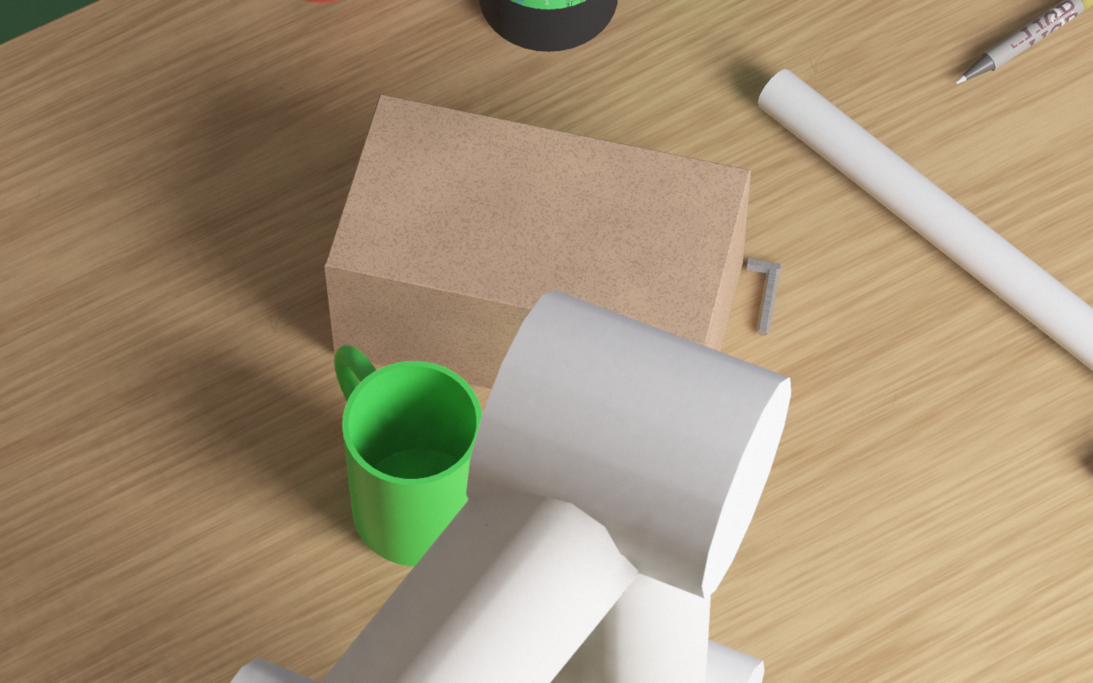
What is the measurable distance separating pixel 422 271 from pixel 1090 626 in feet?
1.21

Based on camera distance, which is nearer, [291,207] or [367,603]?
[367,603]

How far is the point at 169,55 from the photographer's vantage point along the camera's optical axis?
188.7 centimetres

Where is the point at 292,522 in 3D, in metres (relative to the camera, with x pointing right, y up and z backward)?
(-0.126, -0.090, -1.749)

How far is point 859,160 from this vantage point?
5.989ft

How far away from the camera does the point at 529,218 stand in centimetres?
172.9

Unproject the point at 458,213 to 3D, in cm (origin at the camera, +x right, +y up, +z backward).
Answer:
(-4.3, 6.3, -173.1)

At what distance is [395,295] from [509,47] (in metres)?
0.22

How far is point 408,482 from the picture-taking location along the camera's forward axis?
1.66m

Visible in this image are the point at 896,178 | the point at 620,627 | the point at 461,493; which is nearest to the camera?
the point at 620,627

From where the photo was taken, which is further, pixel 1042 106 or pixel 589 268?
pixel 1042 106

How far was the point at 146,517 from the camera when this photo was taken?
1751 millimetres

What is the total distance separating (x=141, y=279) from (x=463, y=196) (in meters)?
0.19

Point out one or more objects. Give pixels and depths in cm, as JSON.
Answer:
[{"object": "marker", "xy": [1026, 37], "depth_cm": 187.8}, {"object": "mug", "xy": [405, 443], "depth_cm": 175.9}]

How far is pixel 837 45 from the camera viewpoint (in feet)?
6.20

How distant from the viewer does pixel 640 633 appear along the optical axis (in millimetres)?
1335

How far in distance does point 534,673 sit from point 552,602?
2.8 cm

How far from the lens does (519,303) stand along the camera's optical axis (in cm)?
170.5
